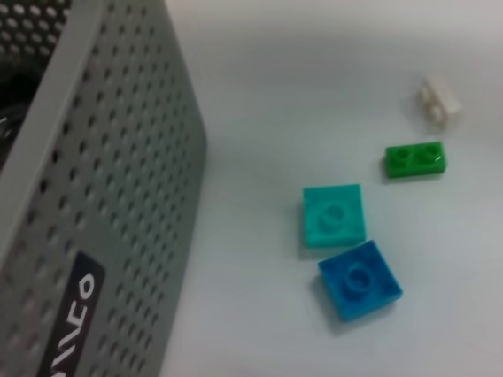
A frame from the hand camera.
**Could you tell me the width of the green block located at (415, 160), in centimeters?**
1.8 cm

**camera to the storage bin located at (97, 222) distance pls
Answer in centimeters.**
18.5 cm

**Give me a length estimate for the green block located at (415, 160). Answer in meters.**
0.033 m

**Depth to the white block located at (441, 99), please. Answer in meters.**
0.317 m

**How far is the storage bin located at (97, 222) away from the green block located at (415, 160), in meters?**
0.183 m

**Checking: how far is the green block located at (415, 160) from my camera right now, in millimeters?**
300 mm

